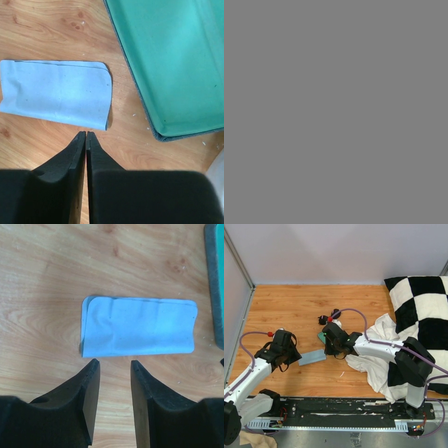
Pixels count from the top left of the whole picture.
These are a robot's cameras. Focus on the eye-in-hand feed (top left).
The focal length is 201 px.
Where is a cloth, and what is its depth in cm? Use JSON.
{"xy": [57, 93], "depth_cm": 21.8}
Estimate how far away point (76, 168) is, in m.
0.08
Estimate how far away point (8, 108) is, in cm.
25.2
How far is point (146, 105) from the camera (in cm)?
17.0
